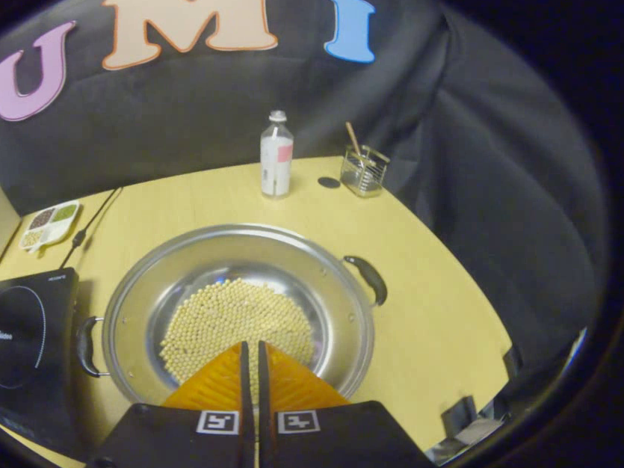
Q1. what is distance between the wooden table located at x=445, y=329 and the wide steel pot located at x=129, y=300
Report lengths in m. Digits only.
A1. 0.435

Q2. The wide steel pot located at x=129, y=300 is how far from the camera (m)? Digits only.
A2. 0.196

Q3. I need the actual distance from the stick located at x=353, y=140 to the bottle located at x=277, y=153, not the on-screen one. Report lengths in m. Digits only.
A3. 0.215

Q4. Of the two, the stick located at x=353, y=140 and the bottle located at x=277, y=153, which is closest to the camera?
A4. bottle

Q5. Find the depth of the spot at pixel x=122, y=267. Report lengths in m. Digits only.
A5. 0.286

